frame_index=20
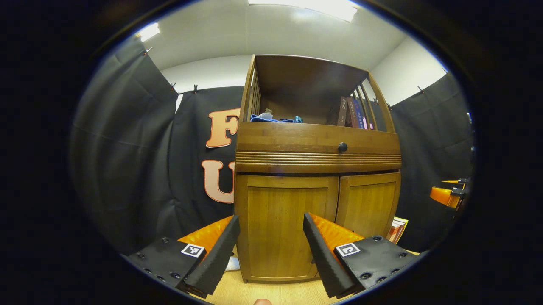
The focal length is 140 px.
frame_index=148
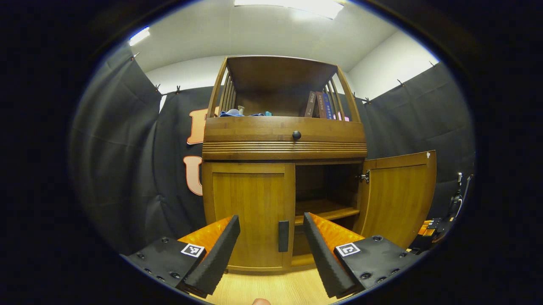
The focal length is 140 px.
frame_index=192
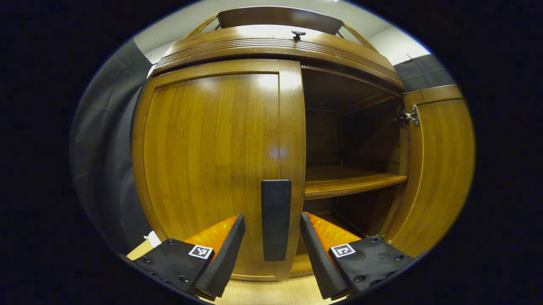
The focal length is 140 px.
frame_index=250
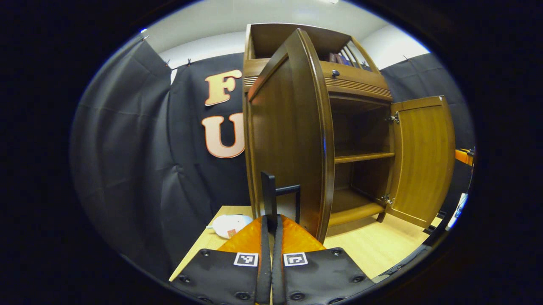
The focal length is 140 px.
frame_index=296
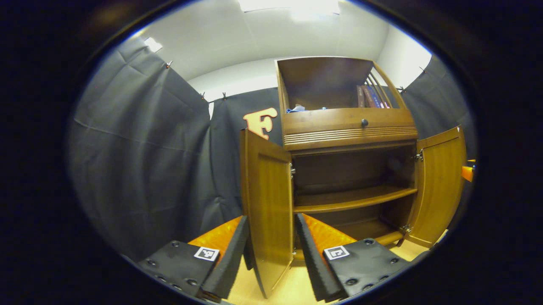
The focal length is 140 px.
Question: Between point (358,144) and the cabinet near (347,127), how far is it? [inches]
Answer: roughly 2.8 inches

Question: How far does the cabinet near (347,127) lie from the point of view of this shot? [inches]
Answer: roughly 14.9 inches

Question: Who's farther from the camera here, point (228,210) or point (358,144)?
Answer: point (228,210)

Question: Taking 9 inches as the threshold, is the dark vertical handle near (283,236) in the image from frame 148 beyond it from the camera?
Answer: yes

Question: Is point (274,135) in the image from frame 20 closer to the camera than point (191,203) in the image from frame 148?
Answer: yes

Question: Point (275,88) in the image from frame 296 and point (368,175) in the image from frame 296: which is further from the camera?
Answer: point (275,88) in the image from frame 296

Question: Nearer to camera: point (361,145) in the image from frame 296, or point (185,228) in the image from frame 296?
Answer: point (361,145) in the image from frame 296

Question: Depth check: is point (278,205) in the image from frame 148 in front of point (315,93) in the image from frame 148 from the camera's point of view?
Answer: yes

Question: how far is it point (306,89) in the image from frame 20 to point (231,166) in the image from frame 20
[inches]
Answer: roughly 28.2 inches

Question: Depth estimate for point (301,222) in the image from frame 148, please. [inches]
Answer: roughly 14.2 inches

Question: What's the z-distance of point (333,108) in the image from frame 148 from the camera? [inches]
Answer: roughly 24.4 inches

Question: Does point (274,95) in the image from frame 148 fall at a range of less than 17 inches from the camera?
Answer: no

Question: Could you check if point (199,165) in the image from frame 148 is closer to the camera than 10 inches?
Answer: no

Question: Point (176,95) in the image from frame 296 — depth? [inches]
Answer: roughly 26.2 inches

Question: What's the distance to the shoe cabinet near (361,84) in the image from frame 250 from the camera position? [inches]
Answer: roughly 12.6 inches

